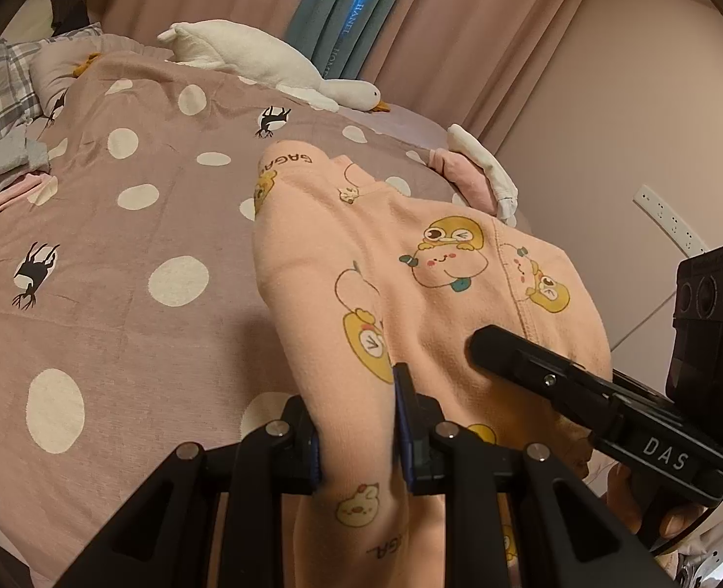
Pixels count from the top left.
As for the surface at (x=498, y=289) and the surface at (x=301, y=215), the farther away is the surface at (x=498, y=289).
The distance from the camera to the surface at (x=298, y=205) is 4.5 inches.
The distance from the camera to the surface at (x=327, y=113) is 25.1 inches.
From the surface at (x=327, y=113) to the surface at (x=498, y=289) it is 27.1 inches.
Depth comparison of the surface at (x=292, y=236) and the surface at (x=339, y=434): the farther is the surface at (x=292, y=236).
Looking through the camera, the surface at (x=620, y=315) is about 31.2 inches away.
